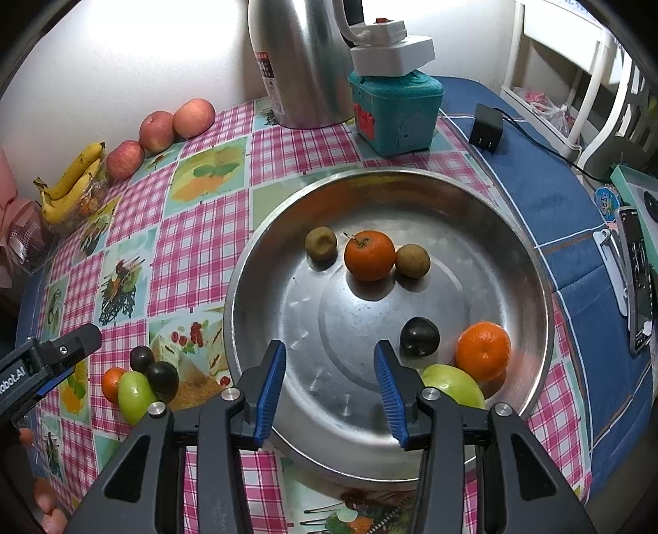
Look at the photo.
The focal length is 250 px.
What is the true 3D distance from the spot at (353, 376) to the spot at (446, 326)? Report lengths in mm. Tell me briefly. About 75 mm, straight-line.
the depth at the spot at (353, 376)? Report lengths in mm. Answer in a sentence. The camera is 162 mm from the spot at (353, 376).
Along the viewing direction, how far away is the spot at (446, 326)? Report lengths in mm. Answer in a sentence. Its depth is about 165 mm.
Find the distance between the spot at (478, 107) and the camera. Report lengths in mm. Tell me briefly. 218 mm, roughly.
